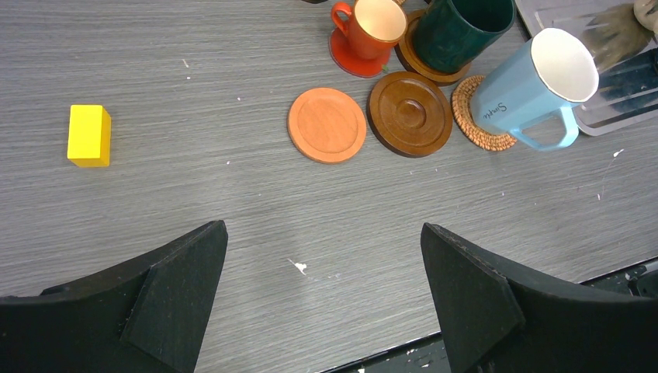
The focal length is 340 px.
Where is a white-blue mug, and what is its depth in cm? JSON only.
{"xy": [545, 81], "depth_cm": 31.8}
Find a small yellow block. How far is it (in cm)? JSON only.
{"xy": [88, 153], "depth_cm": 28.7}
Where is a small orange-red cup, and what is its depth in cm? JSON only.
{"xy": [373, 29], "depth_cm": 35.6}
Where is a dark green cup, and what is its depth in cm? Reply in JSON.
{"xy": [462, 25], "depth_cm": 35.1}
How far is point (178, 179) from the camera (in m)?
0.324
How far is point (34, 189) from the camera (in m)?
0.291
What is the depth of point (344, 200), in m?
0.362
